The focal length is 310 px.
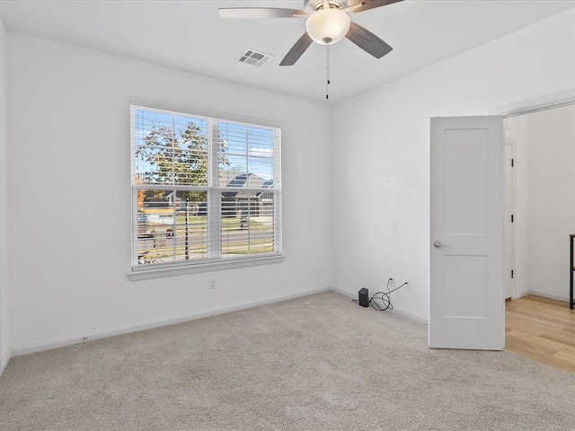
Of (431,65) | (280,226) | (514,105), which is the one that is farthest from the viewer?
(280,226)

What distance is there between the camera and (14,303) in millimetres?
2744

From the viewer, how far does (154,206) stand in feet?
11.1

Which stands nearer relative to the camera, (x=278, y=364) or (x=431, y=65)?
(x=278, y=364)

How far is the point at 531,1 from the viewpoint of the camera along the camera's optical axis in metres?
2.32

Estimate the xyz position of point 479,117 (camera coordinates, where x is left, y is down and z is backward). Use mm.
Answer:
(-1748, -896, -2814)

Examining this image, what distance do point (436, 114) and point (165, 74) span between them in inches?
118

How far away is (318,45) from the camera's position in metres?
2.95

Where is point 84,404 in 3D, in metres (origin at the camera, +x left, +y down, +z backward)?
(1.38, 1.28, -2.09)

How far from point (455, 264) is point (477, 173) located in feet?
2.83

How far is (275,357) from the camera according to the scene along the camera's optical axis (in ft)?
8.90

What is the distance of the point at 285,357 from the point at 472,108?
3009 mm

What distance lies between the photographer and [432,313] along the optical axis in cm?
291

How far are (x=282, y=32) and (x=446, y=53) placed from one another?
5.63 feet

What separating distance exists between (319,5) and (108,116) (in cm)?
234

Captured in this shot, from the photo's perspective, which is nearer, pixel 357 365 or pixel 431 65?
pixel 357 365

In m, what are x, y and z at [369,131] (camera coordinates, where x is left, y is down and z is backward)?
(-1.11, -1.13, -4.15)

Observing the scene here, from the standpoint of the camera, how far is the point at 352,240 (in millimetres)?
4457

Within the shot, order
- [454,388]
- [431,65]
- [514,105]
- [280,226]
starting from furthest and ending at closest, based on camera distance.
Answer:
[280,226], [431,65], [514,105], [454,388]

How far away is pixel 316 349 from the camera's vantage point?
112 inches

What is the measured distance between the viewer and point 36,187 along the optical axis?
2812 millimetres

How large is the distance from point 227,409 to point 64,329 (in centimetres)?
196

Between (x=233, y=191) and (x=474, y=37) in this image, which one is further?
(x=233, y=191)
